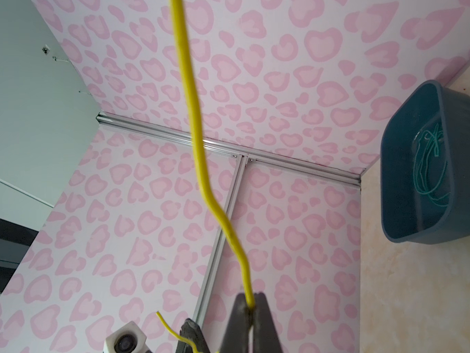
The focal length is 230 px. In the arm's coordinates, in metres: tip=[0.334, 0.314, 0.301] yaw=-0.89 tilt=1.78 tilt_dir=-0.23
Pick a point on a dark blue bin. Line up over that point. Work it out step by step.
Dark blue bin: at (417, 221)
Going straight down, the gripper lands: right of the image
Offset right in the image: about 0.190 m (as if seen from straight overhead; perspective puts the point's pixel left of the landing spot)
Offset up in the image: about 0.300 m
Image right, in the arm's axes = (cos(yaw), sin(yaw)) = (cos(-0.89), sin(-0.89)) = (0.629, -0.777)
Image up, in the arm's axes = (-sin(yaw), cos(yaw)) = (0.777, 0.629)
Move = offset right * image right + offset up * image up = 0.190 * (0.629, -0.777) + 0.300 * (0.777, 0.629) = (0.353, 0.041) m
New position = tip + move = (0.334, 0.314) + (0.353, 0.041) = (0.687, 0.355) m
Length of the move = sqrt(0.353^2 + 0.041^2) = 0.355 m
Already lined up (within 0.02 m)? 0.355 >= 0.02, so no
